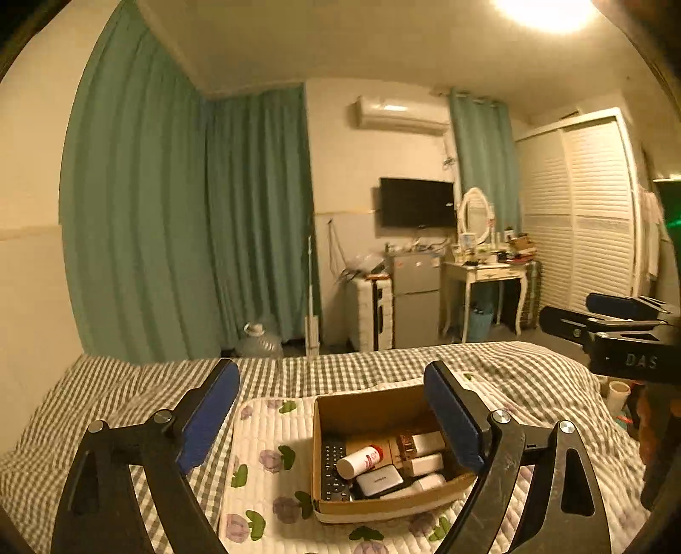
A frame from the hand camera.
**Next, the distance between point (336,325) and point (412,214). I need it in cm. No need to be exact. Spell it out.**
one hundred eighteen centimetres

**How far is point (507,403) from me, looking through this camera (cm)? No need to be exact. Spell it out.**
forty centimetres

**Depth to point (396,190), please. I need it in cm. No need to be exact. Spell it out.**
two hundred seven centimetres

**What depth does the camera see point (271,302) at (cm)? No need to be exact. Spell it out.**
two hundred twenty-nine centimetres

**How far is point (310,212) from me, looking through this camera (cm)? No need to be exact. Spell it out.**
two hundred sixteen centimetres

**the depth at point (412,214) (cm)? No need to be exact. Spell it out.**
two hundred thirteen centimetres

